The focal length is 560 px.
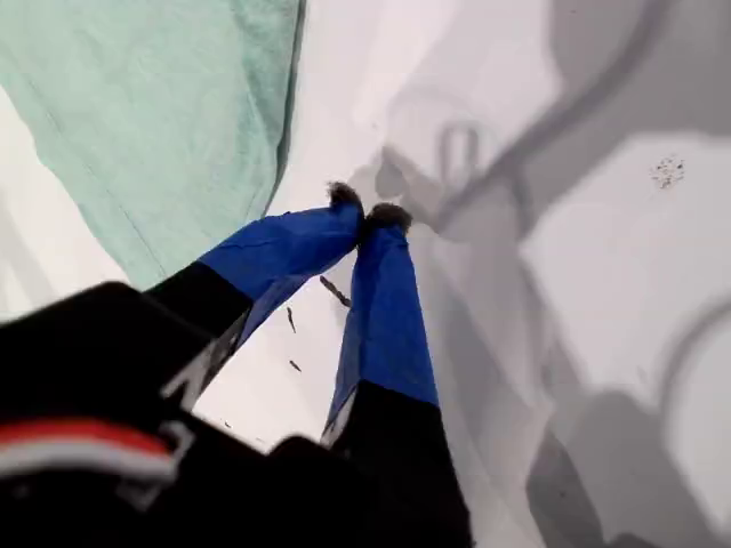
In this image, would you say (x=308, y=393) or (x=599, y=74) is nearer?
(x=599, y=74)

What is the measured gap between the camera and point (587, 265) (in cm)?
17.6

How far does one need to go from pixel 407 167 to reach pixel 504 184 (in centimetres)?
3.6

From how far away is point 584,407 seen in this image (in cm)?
19.4

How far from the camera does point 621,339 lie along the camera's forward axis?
17.9 cm

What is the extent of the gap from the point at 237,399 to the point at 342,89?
0.180m

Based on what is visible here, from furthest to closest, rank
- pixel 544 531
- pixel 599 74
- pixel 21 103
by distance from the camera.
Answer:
pixel 21 103 > pixel 544 531 > pixel 599 74

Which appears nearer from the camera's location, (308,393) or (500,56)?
(500,56)

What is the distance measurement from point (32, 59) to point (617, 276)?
295 millimetres

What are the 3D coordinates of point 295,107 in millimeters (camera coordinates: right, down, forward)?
(-26, -65, 221)

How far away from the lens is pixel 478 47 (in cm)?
17.1

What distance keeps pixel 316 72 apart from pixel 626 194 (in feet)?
0.380

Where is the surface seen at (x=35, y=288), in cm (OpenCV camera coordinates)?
(-24.8, 1.1, 43.1)

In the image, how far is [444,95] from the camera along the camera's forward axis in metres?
0.182

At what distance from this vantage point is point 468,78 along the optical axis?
0.175 m

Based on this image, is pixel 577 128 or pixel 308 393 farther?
pixel 308 393

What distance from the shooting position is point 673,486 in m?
0.185

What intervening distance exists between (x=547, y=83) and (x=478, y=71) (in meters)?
0.022

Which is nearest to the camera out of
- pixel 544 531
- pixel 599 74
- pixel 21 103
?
pixel 599 74

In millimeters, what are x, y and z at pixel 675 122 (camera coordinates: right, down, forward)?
(83, -40, 149)

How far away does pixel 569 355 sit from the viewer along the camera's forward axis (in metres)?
0.191

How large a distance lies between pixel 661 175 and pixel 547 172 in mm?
31

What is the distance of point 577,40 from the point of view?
155mm
